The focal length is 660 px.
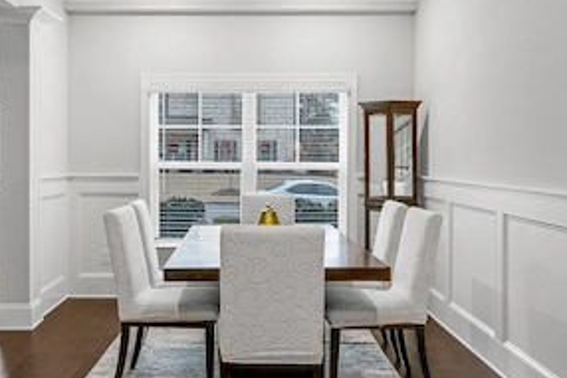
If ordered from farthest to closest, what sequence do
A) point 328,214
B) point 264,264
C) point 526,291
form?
point 328,214
point 526,291
point 264,264

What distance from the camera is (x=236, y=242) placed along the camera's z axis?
2775 mm

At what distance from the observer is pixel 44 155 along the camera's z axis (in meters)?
5.18

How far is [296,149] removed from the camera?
597cm

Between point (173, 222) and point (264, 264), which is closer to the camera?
point (264, 264)

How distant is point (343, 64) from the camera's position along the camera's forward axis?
5.82 meters

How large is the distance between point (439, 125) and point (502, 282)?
63.3 inches

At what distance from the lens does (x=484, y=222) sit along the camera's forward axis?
13.4ft

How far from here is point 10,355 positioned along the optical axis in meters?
4.25

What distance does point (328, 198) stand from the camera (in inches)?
235

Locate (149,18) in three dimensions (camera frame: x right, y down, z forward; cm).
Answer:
(-118, -151, 574)

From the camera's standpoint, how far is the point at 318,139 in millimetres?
5956

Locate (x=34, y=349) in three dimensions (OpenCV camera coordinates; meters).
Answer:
(-1.61, 1.03, 4.37)

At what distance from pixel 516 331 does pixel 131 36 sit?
13.0 feet

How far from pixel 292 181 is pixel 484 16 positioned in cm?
246

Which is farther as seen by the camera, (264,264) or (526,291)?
(526,291)

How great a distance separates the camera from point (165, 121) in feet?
19.4

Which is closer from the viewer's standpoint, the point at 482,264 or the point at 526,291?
the point at 526,291

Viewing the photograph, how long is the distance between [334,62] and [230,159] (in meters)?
1.27

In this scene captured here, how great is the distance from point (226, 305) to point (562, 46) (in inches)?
75.6

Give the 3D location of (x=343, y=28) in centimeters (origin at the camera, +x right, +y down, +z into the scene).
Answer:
(53, -143, 579)

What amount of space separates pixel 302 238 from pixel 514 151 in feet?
4.97

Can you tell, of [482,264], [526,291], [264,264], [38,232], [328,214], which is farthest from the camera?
[328,214]
